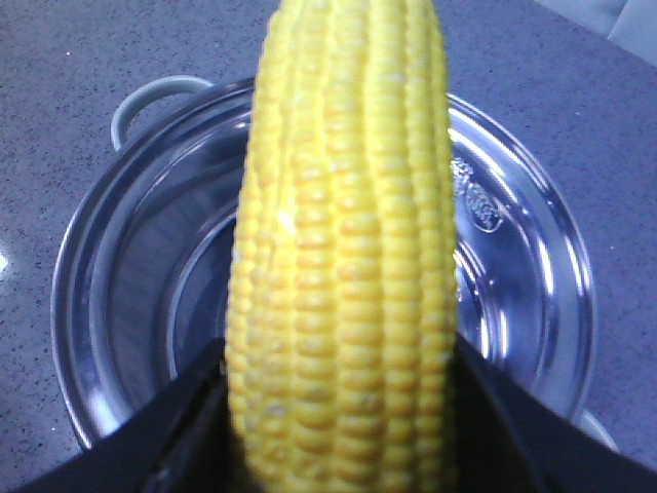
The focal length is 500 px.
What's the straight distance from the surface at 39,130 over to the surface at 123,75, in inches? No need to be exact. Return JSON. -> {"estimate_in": 3}
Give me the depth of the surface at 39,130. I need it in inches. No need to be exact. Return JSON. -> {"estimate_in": 17}
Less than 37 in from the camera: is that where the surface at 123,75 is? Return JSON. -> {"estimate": true}
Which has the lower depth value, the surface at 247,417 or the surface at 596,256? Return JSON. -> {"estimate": "surface at 247,417"}
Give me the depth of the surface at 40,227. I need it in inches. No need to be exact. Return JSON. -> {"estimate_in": 15}
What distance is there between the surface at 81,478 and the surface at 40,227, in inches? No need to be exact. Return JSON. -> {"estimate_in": 15}
